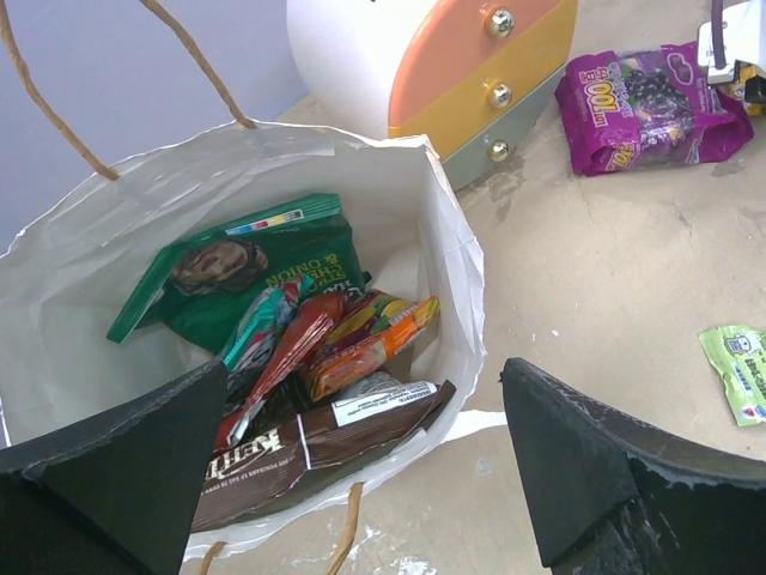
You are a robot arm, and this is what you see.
How far is the green packet at (200, 284) from the end effector fingertips? [centimetres] Round it. Format: JSON
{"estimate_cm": 29}

Side of the bag at (73, 268) with respect to the end effector: left or right? Format: JSON
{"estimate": "left"}

